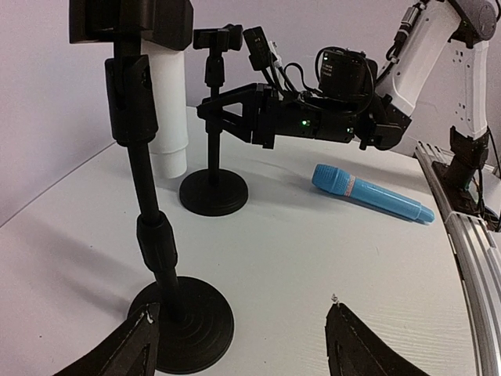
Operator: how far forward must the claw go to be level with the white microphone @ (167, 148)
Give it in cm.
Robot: The white microphone @ (167, 148): 9.7 cm.
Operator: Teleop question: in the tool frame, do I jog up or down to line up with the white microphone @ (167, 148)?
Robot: The gripper should go up.
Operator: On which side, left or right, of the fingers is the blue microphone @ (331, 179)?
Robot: Right.
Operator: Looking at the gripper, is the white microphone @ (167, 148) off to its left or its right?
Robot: Left, that's it.
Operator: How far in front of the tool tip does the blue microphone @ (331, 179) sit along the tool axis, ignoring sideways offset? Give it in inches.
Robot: 12.8 in more.
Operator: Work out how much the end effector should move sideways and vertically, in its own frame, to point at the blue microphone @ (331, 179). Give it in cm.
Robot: Go 14.6 cm right and 8.8 cm down.
